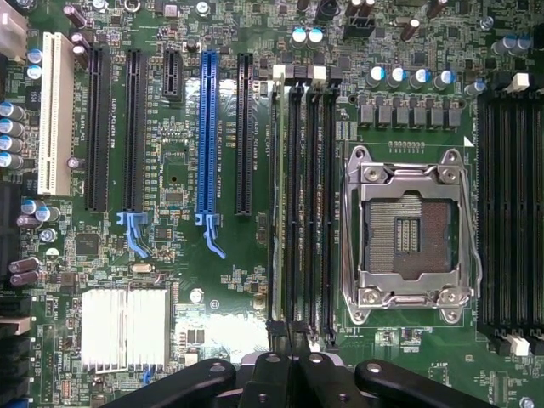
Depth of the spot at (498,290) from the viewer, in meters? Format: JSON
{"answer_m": 0.194}
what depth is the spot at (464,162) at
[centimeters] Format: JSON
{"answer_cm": 19.9}
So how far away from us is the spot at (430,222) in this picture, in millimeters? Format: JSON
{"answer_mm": 194}
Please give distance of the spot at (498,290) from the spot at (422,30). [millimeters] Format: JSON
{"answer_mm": 162}
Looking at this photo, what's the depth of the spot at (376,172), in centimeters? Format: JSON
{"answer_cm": 19.0}
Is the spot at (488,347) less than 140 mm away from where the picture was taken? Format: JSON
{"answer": false}
